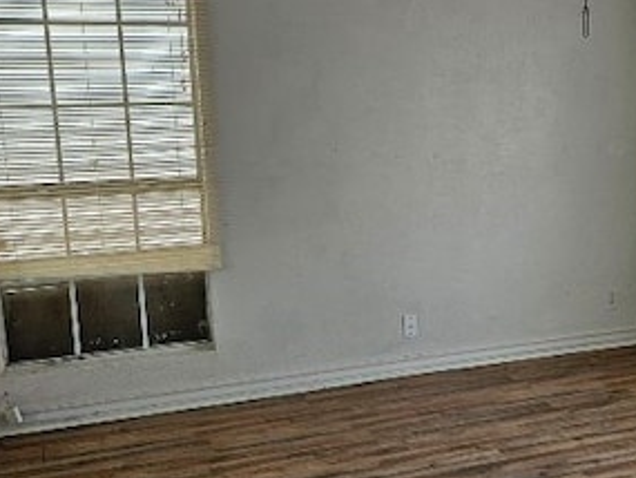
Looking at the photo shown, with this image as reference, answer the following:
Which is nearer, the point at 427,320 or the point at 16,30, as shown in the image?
the point at 16,30

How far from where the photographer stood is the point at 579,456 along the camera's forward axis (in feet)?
11.8

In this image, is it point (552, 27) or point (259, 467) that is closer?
point (259, 467)

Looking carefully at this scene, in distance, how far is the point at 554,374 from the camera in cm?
455

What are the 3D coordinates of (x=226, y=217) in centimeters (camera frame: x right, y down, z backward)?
(-41, -10, -424)

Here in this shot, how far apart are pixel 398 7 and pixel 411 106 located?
474mm

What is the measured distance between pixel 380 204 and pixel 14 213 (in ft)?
5.40

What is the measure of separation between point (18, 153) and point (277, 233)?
45.9 inches

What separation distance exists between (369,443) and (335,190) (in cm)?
124

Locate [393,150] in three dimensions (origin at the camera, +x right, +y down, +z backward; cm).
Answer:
(38, -44, -440)

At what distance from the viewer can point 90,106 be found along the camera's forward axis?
3990 millimetres

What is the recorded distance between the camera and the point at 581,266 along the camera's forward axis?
4801 mm

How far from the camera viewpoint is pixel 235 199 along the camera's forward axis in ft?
13.9

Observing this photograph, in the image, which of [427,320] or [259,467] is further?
[427,320]

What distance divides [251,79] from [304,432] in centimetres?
162

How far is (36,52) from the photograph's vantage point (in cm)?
389

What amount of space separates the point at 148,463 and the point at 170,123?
4.81ft

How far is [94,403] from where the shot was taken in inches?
169

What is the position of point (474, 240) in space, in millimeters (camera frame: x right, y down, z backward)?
(826, 5, -4604)

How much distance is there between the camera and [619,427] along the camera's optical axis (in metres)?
3.85

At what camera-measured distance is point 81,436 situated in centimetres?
414
